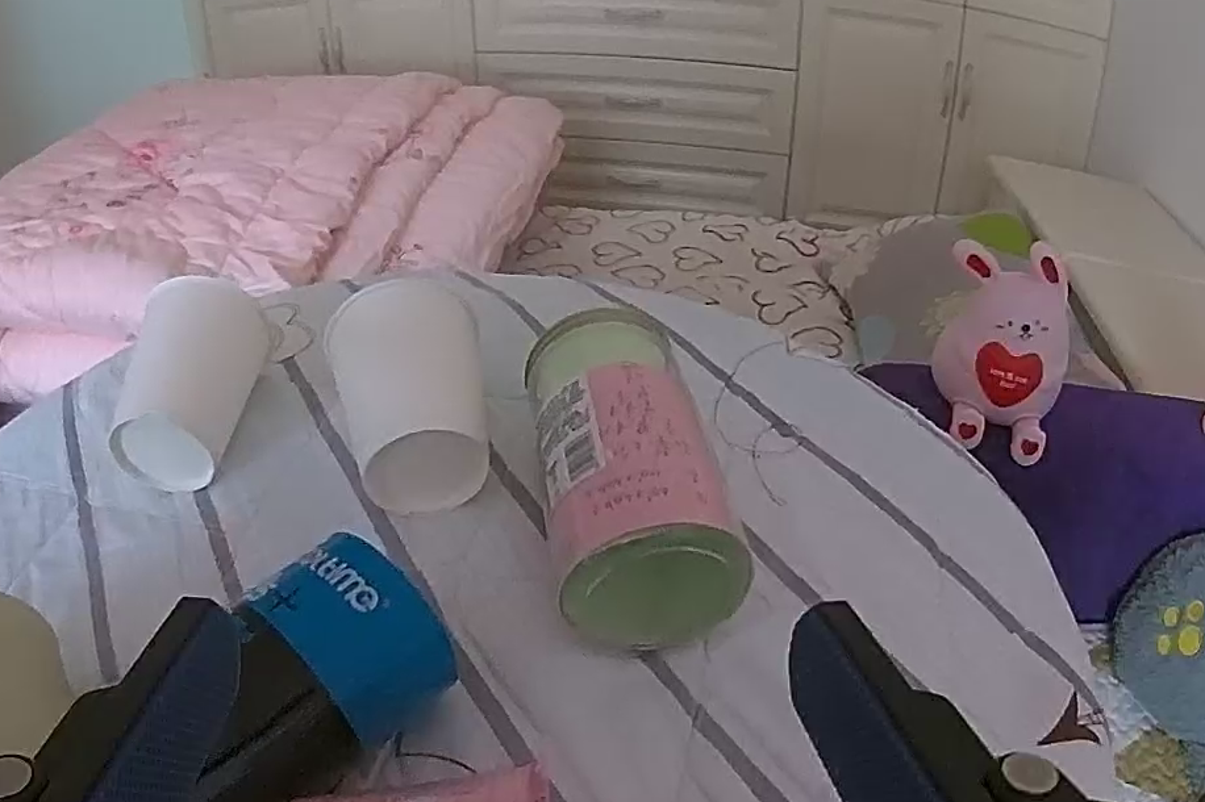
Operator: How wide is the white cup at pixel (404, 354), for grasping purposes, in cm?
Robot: 5.8cm.
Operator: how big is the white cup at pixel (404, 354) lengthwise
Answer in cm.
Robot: 10.4cm.
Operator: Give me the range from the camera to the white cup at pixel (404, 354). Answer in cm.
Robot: 33.5cm.
